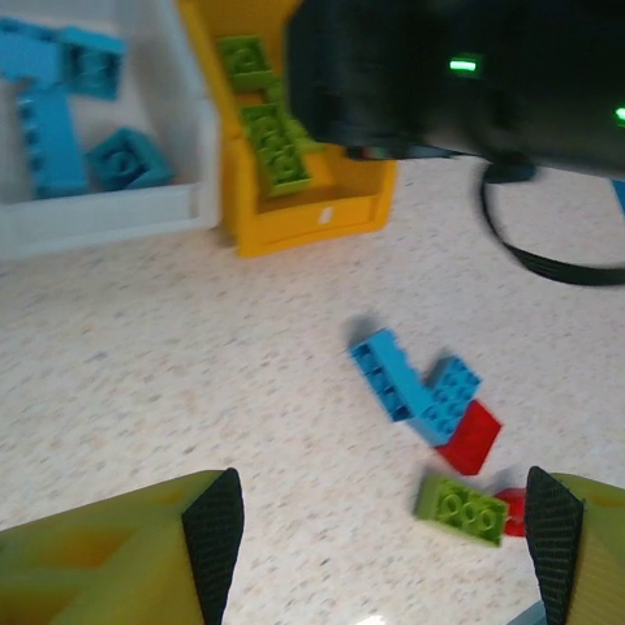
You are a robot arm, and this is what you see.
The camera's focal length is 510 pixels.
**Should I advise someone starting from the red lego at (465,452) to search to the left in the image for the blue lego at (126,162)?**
Yes

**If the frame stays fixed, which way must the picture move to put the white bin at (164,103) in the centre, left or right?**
Right

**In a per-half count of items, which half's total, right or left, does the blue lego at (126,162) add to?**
Left

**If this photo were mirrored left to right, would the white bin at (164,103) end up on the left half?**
No

